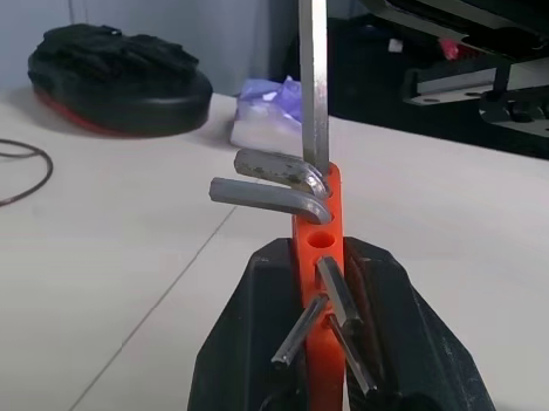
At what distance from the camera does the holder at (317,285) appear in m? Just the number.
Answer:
0.076
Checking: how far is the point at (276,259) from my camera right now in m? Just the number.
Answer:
0.080
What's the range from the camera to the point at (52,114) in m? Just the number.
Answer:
0.554
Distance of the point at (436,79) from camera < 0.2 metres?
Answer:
Yes
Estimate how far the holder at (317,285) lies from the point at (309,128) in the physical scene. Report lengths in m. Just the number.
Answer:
0.029
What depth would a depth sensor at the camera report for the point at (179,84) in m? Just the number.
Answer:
0.555
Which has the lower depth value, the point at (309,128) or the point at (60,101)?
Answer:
point at (309,128)
